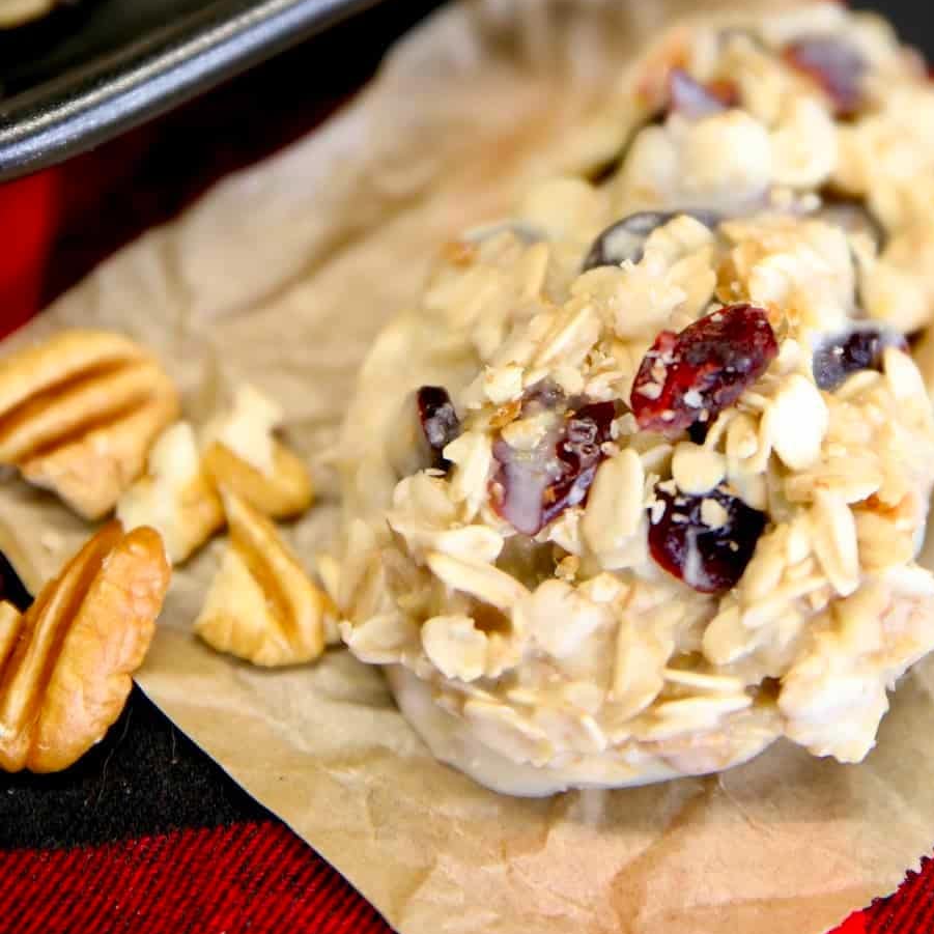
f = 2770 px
In three-dimensional space, how far apart are the nut fragment @ 261,597 and the no-bake cookie @ 642,499 (centimetres)?
4.0 cm.
How distant is the point at 829,756 from the point at 489,606 (centimetres)?
3.4 cm.
Distance, the point at 245,602 to the point at 441,790 (centimetres)?
2.6 cm.
camera to the no-bake cookie @ 642,499 distance pls
Answer in centimetres.
24.7 cm.
The point at 245,602 is how far from the camera (centimetres)?
26.1 cm.
Depth to the nut fragment @ 261,597, please. Answer in centimetres.
26.1 cm.
